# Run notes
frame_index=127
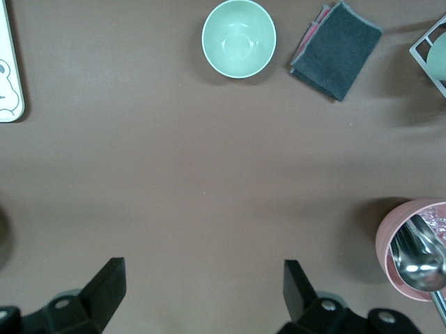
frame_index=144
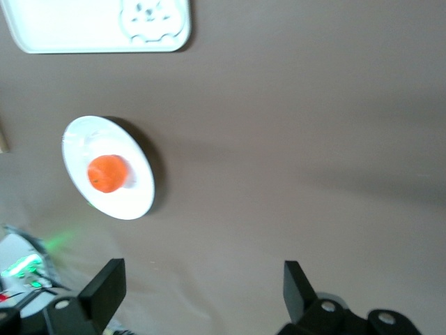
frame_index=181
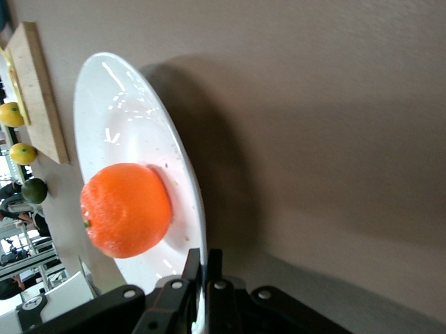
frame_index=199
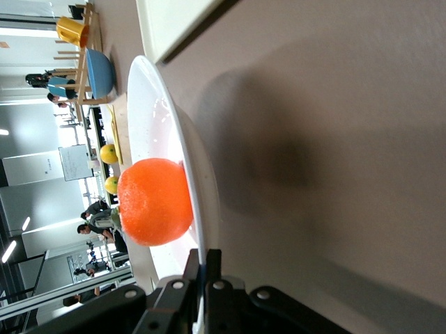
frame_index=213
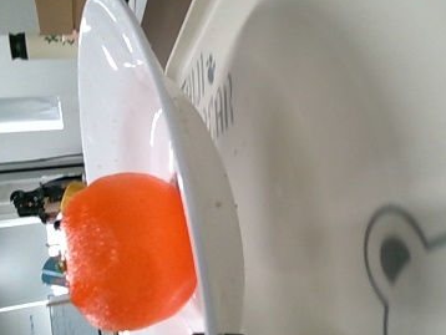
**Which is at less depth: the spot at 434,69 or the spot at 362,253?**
spot at 434,69

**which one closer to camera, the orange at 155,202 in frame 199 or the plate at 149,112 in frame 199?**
orange

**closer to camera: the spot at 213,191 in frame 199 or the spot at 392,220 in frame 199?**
spot at 392,220 in frame 199

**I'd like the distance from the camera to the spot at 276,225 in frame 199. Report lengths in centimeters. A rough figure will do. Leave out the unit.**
20

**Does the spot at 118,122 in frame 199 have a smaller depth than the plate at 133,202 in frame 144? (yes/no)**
No.

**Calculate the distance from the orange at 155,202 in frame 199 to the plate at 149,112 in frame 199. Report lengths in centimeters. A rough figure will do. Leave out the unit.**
11

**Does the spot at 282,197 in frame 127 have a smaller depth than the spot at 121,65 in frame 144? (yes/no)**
No.

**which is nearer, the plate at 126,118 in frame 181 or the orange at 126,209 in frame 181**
orange

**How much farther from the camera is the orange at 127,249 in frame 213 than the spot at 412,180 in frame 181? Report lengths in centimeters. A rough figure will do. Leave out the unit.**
9

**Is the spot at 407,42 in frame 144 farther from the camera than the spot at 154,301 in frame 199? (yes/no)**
Yes.

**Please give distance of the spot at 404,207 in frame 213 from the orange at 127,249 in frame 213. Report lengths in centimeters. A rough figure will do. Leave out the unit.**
10

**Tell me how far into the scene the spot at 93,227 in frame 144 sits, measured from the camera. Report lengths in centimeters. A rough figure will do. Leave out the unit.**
67

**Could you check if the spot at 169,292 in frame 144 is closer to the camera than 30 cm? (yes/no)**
No.

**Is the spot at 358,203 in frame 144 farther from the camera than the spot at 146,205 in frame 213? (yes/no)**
Yes.

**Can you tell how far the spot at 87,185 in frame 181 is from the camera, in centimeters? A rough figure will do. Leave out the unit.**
19

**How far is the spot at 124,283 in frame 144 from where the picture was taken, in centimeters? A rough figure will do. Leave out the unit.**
15

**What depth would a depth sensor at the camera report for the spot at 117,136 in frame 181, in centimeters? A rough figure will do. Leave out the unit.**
24

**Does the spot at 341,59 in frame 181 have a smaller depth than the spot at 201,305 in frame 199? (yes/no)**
Yes.

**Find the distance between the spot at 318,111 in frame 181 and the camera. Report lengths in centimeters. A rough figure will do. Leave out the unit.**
11

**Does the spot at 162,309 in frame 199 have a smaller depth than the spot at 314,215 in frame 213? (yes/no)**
Yes.

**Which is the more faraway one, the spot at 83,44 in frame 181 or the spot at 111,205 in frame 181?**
spot at 83,44 in frame 181

